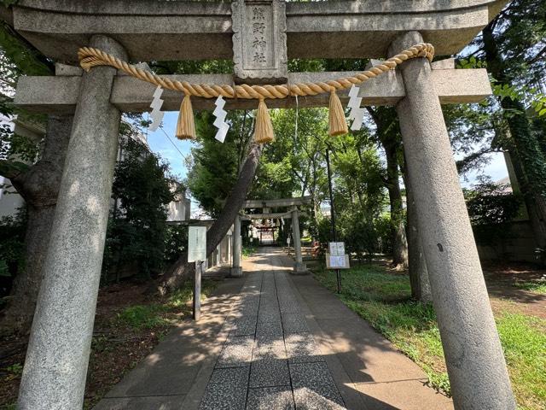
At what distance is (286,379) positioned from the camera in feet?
9.20

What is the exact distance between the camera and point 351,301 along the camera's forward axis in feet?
19.8

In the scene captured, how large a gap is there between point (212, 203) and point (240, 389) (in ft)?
57.5

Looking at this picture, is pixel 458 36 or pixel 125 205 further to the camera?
pixel 125 205

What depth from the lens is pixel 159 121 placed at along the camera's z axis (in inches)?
83.8

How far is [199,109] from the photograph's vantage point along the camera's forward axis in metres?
2.42

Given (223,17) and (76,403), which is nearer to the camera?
(76,403)

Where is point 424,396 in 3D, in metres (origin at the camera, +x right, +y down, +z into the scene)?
(1.49, 1.89, 2.43)

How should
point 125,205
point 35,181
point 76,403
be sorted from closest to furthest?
1. point 76,403
2. point 35,181
3. point 125,205

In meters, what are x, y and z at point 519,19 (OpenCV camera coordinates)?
(8.12, -6.12, 8.12)

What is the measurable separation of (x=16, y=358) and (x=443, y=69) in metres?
6.15

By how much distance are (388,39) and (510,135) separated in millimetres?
11373

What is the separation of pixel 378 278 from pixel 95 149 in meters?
9.19

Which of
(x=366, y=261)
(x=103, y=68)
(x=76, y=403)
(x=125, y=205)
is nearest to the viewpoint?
(x=76, y=403)

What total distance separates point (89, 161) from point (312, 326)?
421 centimetres

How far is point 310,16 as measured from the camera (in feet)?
7.16

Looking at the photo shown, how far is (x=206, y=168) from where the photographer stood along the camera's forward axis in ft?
54.5

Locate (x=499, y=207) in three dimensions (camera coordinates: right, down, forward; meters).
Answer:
(10.46, 0.14, 11.37)

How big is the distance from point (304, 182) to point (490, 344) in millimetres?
22676

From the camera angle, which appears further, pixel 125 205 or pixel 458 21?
pixel 125 205

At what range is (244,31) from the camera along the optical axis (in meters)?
2.20

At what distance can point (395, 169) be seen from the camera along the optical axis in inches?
401

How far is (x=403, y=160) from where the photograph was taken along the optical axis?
26.7 feet
